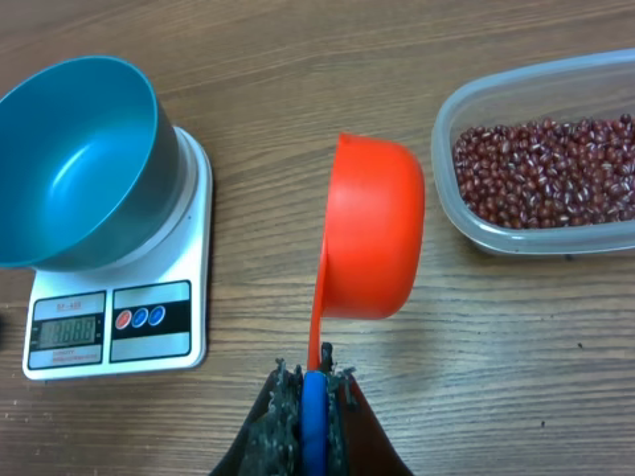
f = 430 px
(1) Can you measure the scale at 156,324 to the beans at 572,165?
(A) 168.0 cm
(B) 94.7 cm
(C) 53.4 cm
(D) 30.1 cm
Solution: (D) 30.1 cm
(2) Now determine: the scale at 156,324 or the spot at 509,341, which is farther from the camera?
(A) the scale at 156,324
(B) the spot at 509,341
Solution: (A) the scale at 156,324
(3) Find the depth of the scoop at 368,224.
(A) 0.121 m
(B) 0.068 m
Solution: (A) 0.121 m
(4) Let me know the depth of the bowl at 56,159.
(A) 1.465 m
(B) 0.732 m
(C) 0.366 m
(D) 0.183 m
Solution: (C) 0.366 m
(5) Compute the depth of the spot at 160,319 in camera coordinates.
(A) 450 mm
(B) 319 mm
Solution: (B) 319 mm
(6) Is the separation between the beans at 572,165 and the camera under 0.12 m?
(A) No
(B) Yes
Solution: (A) No
